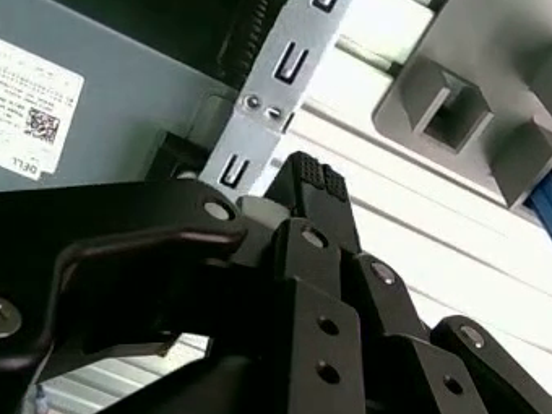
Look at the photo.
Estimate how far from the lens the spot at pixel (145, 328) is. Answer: I'd estimate 4.2 in.
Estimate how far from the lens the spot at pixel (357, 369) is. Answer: I'd estimate 3.5 in.
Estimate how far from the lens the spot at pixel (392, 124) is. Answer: I'd estimate 14.3 in.
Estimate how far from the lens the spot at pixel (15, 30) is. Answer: I'd estimate 7.6 in.
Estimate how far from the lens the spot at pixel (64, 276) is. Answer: I'd estimate 3.4 in.
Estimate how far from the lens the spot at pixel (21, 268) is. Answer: I'd estimate 3.1 in.
